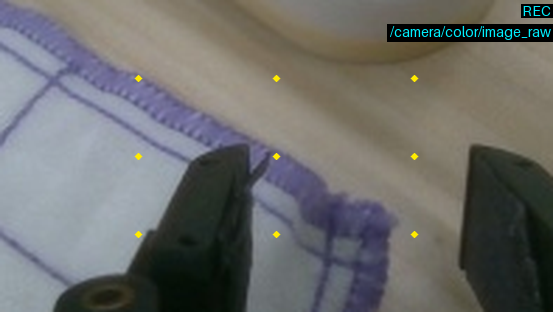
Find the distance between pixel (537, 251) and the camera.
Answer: 7.5 cm
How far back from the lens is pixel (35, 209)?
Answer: 13.4 cm
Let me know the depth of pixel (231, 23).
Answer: 14.8 cm
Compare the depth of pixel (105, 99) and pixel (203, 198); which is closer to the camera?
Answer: pixel (203, 198)
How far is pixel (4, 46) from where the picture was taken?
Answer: 15.2 cm
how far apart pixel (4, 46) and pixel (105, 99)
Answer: 3.2 cm
